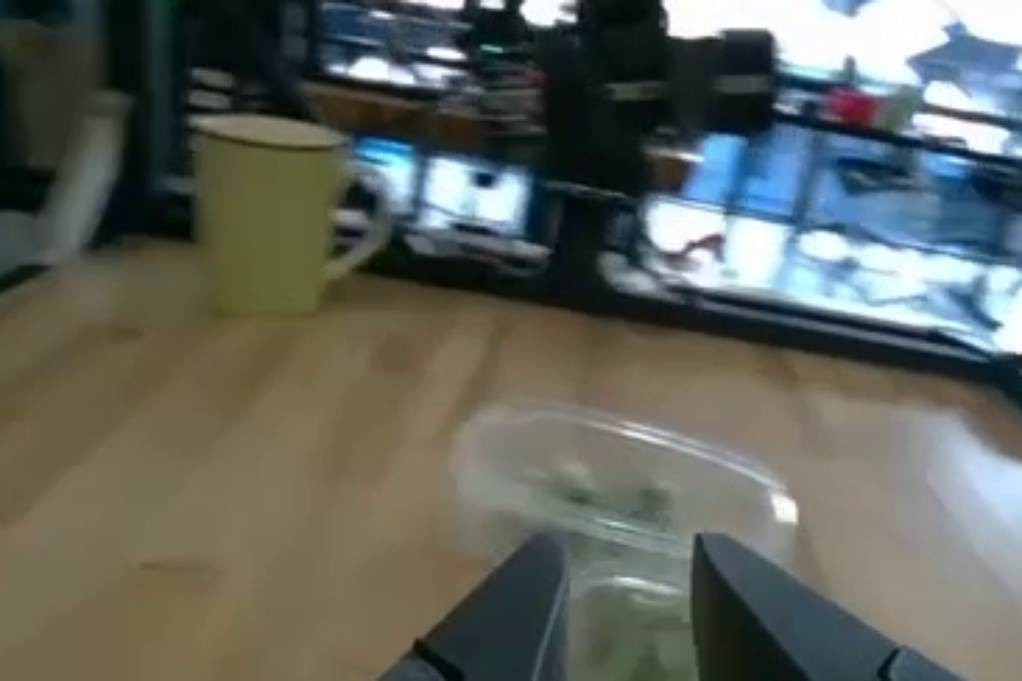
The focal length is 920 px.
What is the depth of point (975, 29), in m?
3.848
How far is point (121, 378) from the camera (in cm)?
49.6
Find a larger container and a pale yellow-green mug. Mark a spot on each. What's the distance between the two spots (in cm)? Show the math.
Larger container: at (573, 473), depth ≈ 42.0 cm
Pale yellow-green mug: at (275, 163), depth ≈ 56.1 cm
Gap in the image plane ≈ 25.9 cm
Depth gap = 56.1 - 42.0 = 14.1 cm
Distance = sqrt(gap in the image plane^2 + depth gap^2) = sqrt(25.9^2 + 14.1^2) = 29.5 cm
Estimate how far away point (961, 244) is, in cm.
403.1
